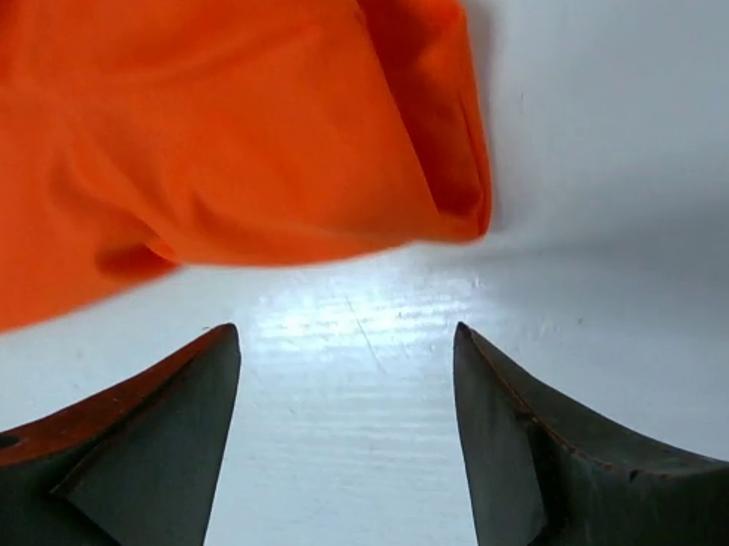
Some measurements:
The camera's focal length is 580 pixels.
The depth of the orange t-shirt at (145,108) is 0.196 m.
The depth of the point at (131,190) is 0.206 m.
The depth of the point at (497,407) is 0.097 m.
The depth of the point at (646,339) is 0.179 m.
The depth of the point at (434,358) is 0.207 m.
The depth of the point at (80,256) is 0.227 m.
